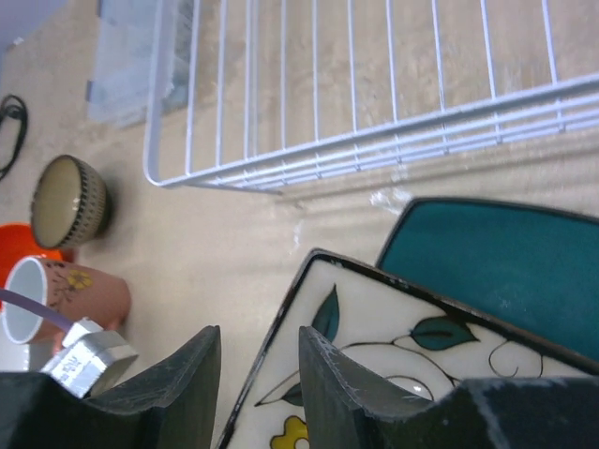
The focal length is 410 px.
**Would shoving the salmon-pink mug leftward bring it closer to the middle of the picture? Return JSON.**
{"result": "no"}

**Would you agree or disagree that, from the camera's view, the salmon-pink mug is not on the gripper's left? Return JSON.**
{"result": "disagree"}

